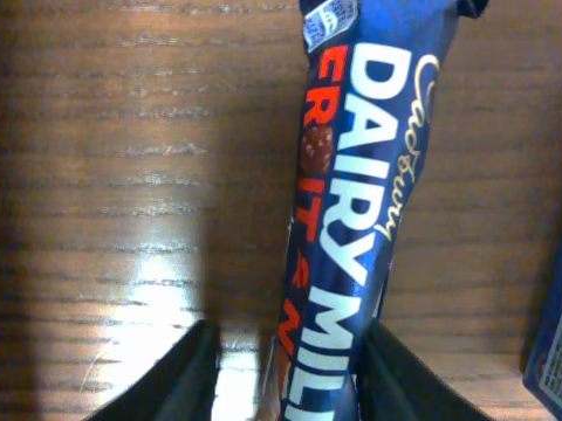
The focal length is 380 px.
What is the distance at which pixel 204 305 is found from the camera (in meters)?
0.097

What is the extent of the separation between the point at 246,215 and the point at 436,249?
0.048 metres

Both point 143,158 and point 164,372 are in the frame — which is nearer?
point 164,372

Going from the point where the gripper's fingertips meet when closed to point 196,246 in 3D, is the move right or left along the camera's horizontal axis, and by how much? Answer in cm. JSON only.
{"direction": "left", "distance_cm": 2.1}

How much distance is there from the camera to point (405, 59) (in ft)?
0.194

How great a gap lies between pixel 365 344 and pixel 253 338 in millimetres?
34

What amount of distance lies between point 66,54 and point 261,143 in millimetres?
50

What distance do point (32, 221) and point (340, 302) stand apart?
0.258 ft

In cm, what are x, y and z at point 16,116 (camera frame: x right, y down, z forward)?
(-6.3, -2.3, 9.0)

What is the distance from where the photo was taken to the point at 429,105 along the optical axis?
0.064 meters

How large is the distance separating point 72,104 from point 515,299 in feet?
0.394

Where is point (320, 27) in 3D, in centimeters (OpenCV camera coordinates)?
(0.7, -3.1, 6.3)

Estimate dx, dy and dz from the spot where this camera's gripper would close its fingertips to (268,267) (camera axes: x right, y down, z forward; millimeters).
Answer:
(-3, -20, 0)

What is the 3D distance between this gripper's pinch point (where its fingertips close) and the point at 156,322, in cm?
3.3

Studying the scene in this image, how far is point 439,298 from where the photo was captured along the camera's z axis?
0.096 meters

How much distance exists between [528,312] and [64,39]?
0.132 meters

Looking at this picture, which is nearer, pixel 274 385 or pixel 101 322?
pixel 274 385

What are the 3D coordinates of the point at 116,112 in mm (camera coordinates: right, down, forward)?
(-39, -23, 90)

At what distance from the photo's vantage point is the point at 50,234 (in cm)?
9.5

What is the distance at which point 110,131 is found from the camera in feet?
0.298

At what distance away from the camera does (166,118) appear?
0.296ft

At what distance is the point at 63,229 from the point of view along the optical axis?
94 mm

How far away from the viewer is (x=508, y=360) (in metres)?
0.099
